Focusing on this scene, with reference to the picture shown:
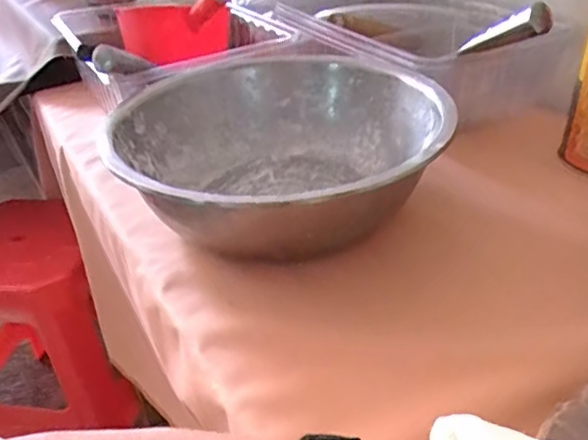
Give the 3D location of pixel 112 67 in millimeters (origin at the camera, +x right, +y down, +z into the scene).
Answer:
(-207, -174, 653)

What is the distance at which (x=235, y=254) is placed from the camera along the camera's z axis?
0.527 m

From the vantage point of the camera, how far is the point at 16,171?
2.203m

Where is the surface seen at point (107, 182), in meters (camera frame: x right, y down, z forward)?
(-0.228, -0.046, 0.700)

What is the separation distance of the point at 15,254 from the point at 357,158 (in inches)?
26.06

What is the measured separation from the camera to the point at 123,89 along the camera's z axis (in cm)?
68.6

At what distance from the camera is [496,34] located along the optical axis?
0.601 metres

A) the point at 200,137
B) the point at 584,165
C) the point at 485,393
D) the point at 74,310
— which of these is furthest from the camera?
the point at 74,310

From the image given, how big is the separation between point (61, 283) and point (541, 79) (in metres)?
0.794

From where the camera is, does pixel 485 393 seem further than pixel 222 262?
No

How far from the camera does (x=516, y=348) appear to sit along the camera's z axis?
41.8 cm

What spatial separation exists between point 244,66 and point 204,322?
362mm

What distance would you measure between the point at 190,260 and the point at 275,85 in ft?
0.944

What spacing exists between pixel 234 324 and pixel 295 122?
34.9cm

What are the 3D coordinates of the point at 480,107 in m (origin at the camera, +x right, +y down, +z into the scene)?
(0.245, -0.148, 0.756)

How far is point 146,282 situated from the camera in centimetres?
53.6

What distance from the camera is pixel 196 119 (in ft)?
2.286

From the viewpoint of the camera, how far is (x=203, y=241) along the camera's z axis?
54.2 centimetres

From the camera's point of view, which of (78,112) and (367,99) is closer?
(367,99)

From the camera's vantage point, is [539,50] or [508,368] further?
[539,50]

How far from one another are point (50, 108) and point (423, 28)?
615mm

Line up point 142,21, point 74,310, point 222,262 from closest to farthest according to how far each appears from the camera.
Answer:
point 222,262
point 142,21
point 74,310

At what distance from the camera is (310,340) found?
1.401ft
